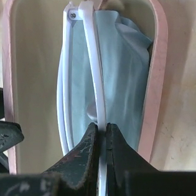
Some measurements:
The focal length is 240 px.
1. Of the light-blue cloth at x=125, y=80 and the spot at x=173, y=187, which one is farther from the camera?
light-blue cloth at x=125, y=80
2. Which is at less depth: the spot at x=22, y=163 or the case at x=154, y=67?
case at x=154, y=67
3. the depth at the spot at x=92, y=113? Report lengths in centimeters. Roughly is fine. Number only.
14
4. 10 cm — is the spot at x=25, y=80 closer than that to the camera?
No
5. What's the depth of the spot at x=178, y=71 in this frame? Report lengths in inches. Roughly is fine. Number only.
6
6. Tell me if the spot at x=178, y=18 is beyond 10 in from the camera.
No
